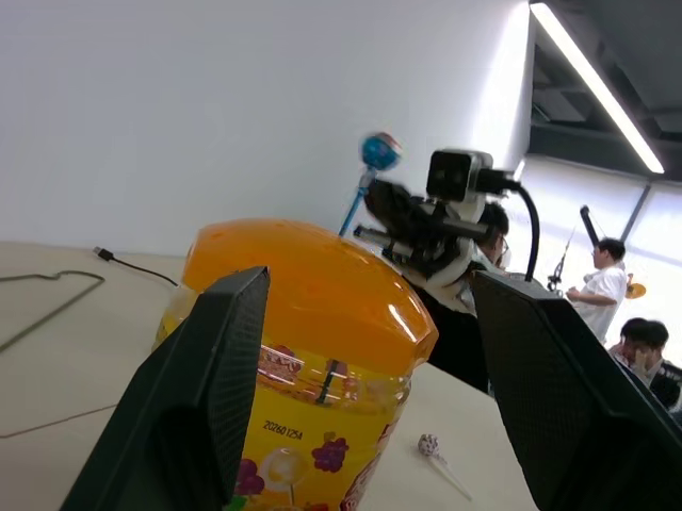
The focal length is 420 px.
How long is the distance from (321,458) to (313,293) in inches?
2.56

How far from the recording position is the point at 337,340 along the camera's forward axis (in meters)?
0.16

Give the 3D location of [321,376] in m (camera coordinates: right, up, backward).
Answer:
(-0.007, -0.045, -0.159)

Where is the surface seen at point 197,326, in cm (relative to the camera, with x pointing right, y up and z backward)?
(-2.3, -1.1, -7.0)

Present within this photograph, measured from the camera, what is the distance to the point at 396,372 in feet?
0.57

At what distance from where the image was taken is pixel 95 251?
0.72 metres

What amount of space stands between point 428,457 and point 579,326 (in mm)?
503

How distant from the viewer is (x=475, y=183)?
334 millimetres

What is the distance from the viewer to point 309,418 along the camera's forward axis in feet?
0.52

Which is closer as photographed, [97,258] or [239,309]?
[239,309]

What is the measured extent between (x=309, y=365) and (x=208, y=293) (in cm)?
8.7

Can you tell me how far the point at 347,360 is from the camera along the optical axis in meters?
0.16

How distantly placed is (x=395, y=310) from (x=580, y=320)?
11.2cm

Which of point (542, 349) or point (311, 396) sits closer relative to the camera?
point (542, 349)

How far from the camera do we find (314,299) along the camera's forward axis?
0.16m

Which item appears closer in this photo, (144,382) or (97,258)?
(144,382)

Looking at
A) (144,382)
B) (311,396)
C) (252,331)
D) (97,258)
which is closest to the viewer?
(144,382)

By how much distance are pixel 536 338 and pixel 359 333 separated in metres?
0.10

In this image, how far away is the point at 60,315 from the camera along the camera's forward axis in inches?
18.57

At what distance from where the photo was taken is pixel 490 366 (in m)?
0.09

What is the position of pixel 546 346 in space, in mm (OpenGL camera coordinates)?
(34, -15, -68)

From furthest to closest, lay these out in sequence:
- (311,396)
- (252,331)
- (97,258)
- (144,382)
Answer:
(97,258) → (311,396) → (252,331) → (144,382)
